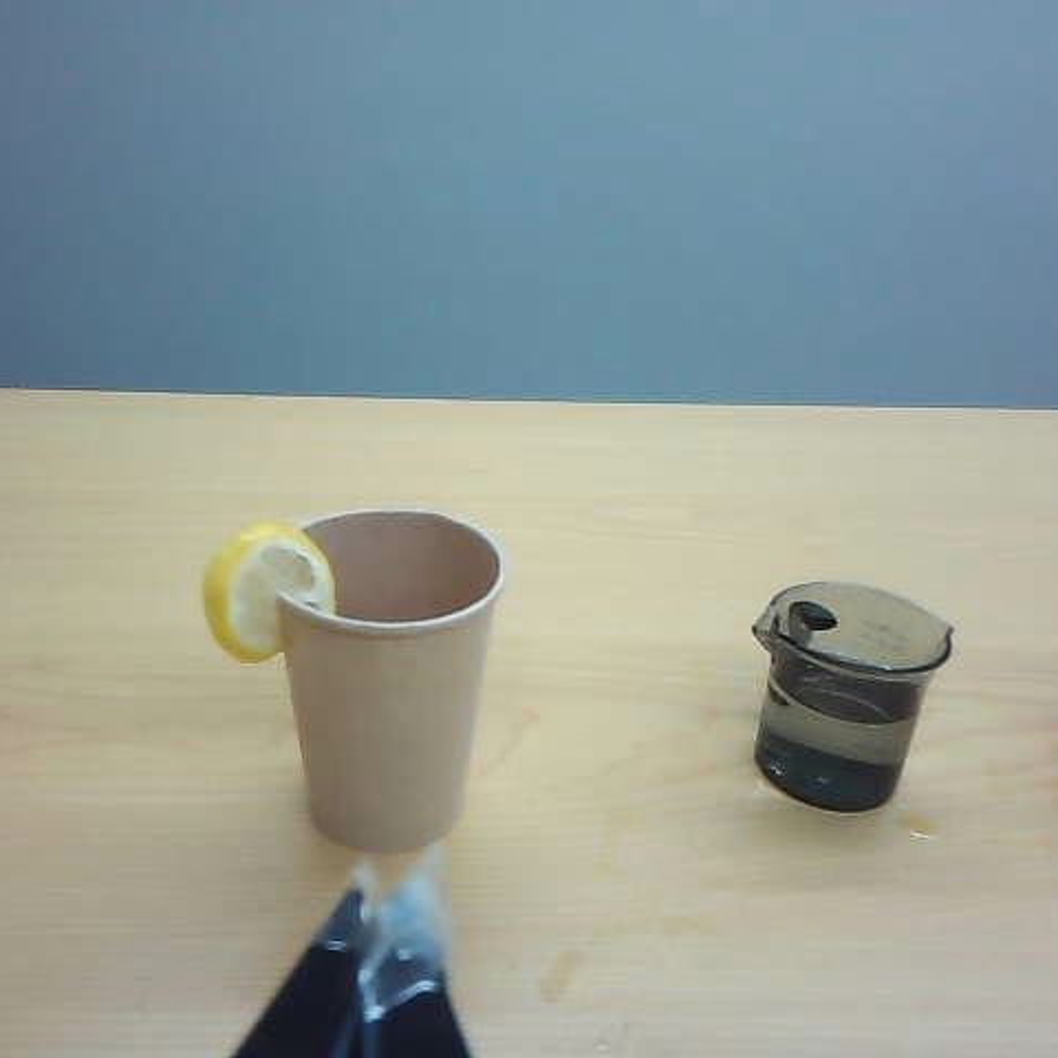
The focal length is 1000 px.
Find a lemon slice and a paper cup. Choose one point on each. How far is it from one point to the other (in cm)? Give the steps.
Lemon slice: pixel (267, 563), depth: about 28.5 cm
Paper cup: pixel (386, 671), depth: about 28.2 cm
Gap in the image plane: about 4.6 cm
Depth gap = 28.5 - 28.2 = 0.3 cm
Straight-line distance = sqrt(gap in the image plane^2 + depth gap^2) = sqrt(4.6^2 + 0.3^2) = 4.6 cm
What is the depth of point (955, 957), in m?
0.295
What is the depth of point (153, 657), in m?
0.420
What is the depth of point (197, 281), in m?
0.685
